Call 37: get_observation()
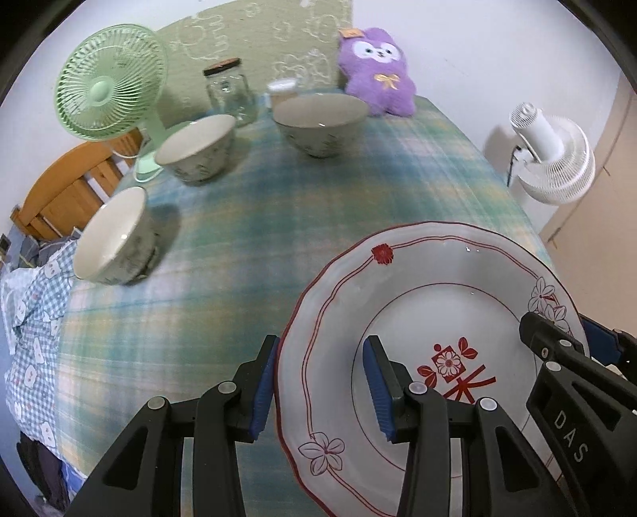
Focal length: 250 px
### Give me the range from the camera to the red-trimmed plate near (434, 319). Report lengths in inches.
5.1

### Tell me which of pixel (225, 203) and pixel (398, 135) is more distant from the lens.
pixel (398, 135)

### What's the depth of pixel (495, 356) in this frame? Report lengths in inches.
4.4

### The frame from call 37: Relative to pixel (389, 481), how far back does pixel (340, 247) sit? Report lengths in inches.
5.9

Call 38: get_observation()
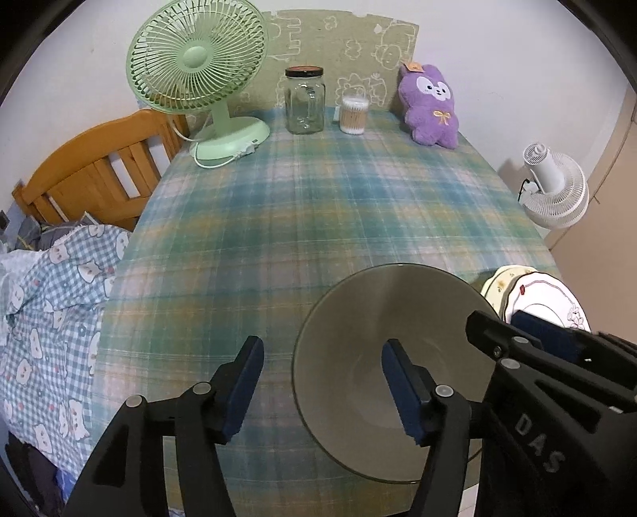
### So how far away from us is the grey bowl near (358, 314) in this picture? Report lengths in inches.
6.0

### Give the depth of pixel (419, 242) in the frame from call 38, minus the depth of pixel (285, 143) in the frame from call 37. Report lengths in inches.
-1.8

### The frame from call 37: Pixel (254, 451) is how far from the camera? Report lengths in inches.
5.9

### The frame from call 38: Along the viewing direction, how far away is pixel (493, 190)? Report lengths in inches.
14.6

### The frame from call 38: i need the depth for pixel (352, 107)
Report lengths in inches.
15.2

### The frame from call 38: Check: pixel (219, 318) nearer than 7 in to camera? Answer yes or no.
No.

